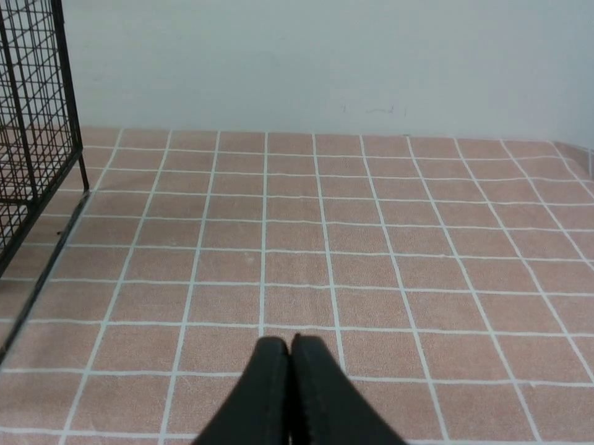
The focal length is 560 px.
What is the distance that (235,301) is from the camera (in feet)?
1.22

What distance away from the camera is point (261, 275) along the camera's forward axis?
1.297 ft

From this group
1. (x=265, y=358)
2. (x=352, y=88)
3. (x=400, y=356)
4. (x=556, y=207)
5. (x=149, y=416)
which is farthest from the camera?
(x=352, y=88)

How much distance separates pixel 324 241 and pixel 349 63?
0.21m

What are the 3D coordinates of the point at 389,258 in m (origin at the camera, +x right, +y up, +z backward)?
(0.068, -0.026, -0.419)

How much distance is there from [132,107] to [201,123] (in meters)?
0.07

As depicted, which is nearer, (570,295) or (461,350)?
(461,350)

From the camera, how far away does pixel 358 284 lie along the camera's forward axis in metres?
0.39

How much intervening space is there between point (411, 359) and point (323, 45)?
1.072ft

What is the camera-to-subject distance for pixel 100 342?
0.34 metres

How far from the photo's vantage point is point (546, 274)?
0.41 meters

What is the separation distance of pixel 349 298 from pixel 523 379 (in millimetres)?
114

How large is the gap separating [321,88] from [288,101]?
3.6cm

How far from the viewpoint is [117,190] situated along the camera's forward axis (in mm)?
481

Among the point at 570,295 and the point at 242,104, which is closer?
the point at 570,295

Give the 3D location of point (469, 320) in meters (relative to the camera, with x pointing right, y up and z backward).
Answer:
(0.111, -0.063, -0.367)

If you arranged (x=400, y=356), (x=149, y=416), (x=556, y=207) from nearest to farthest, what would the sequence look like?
(x=149, y=416)
(x=400, y=356)
(x=556, y=207)

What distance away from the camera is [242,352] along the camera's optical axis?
1.098ft

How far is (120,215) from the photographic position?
1.472 feet

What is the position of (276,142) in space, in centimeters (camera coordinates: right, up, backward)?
(-2.1, 8.1, -57.1)

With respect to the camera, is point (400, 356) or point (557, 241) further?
point (557, 241)

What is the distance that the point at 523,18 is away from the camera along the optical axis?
1.745ft

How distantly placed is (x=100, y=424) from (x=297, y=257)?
0.593ft
